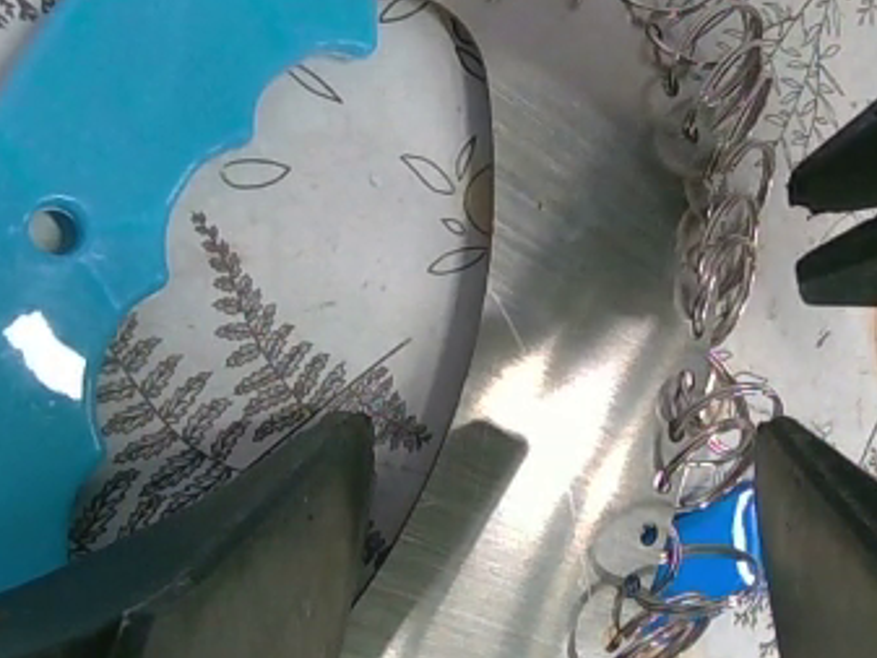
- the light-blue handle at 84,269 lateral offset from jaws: left by 6 centimeters
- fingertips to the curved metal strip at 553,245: 4 centimeters
